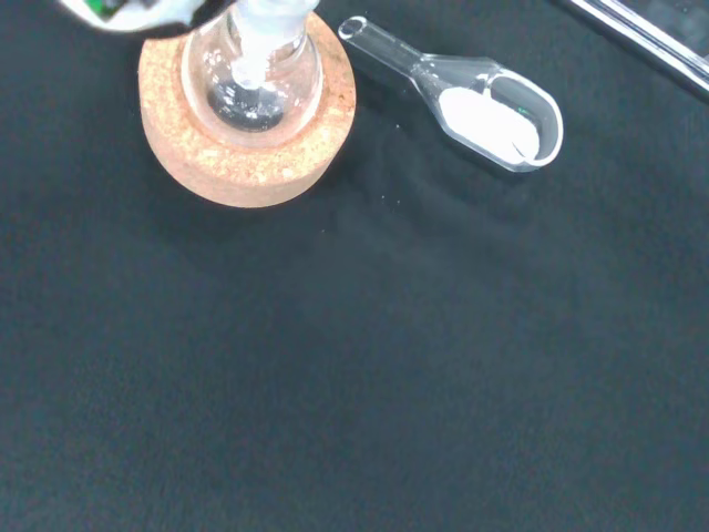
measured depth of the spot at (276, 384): 257 mm.
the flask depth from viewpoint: 230 mm.
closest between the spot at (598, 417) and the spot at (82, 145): The spot at (82, 145).
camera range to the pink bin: Pink bin not visible.
